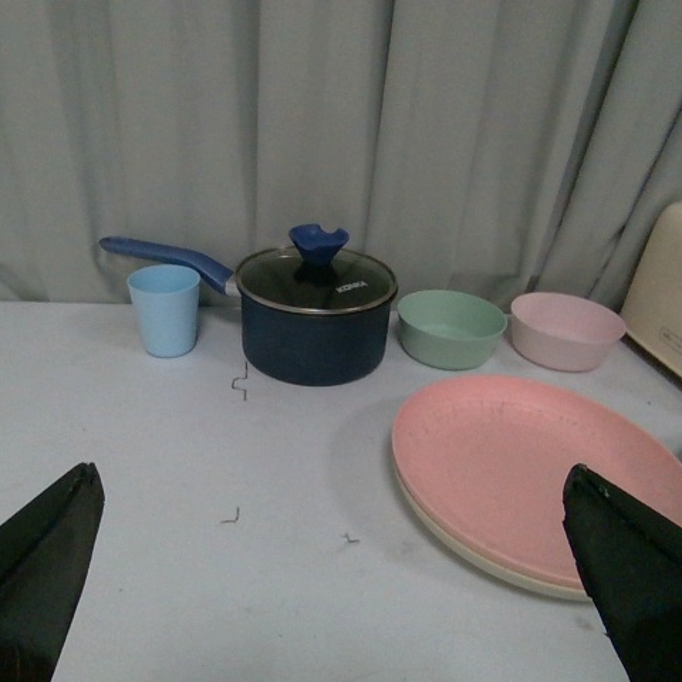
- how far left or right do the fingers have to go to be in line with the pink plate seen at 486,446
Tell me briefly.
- For the pink plate seen at 486,446: 181mm to the right.
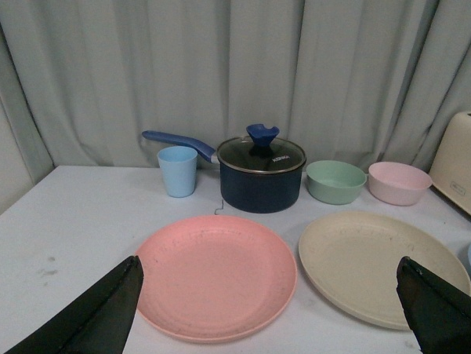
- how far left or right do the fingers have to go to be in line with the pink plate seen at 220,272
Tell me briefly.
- For the pink plate seen at 220,272: 29mm to the left.
